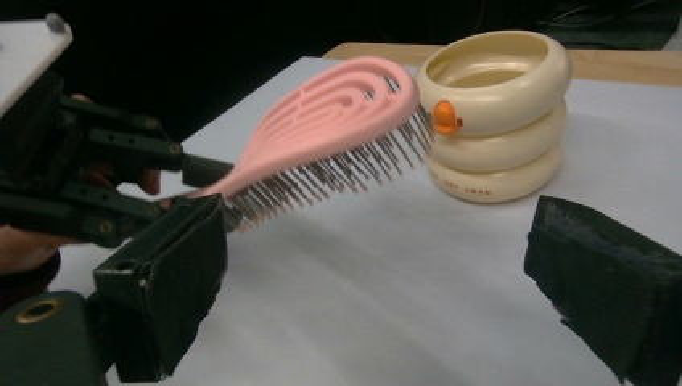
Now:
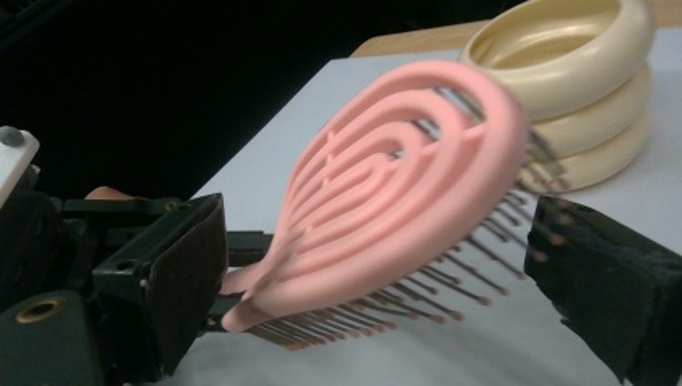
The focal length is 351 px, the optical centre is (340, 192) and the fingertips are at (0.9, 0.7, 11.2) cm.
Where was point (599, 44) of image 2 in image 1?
[528, 79]
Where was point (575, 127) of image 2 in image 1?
[504, 147]
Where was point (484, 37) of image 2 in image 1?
[441, 59]
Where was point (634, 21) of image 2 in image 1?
[556, 67]
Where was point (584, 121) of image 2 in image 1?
[512, 142]
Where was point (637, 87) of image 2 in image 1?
[555, 120]
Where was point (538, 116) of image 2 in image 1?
[475, 132]
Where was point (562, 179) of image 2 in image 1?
[490, 191]
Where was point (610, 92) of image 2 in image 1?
[533, 121]
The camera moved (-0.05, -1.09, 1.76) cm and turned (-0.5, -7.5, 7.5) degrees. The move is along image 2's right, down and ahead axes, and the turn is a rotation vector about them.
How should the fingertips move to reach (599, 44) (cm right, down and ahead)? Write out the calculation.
Same point in image 1: (528, 79)
Lens distortion: small
With the camera's turn undone = (528, 79) rotated by (0.5, 7.5, -7.5) degrees = (574, 37)
Parallax in x = 574 - 599 = -25 px
Pixels from centre = 574 - 340 = 234 px
Depth = (focal length * move right - pixels from centre * move ahead) / parallax = (351 * (-0.05) - 234 * 1.76) / (-25) = (-17.55 - 411.84) / (-25) = -429.39 / (-25) = 17.2 cm
Right of the camera ≈ 12.8 cm
Down from the camera ≈ -7.4 cm
From the fingertips = (right, down, depth) - fingertips = (12.8, -7.4, 17.2) - (0.9, 0.7, 11.2) = (11.9, -8.1, 6.0) cm
Between the fingers? no
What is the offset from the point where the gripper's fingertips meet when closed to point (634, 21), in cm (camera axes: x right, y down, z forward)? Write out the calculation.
Same point in image 1: (556, 67)
Lens distortion: small
With the camera's turn undone = (556, 67) rotated by (0.5, 7.5, -7.5) degrees = (605, 19)
Parallax in x = 605 - 634 = -29 px
Pixels from centre = 605 - 340 = 265 px
Depth = (focal length * move right - pixels from centre * move ahead) / parallax = (351 * (-0.05) - 265 * 1.76) / (-29) = (-17.55 - 466.4) / (-29) = -483.95 / (-29) = 16.7 cm
Right of the camera = (x - centre x) * depth / focal length = (634 - 340) * 16.7 / 351 = 14.0 cm
Down from the camera = (y - centre y) * depth / focal length = (21 - 192) * 16.7 / 351 = -8.1 cm
From the fingertips = (right, down, depth) - fingertips = (14.0, -8.1, 16.7) - (0.9, 0.7, 11.2) = (13.1, -8.8, 5.5) cm
Between the fingers? no
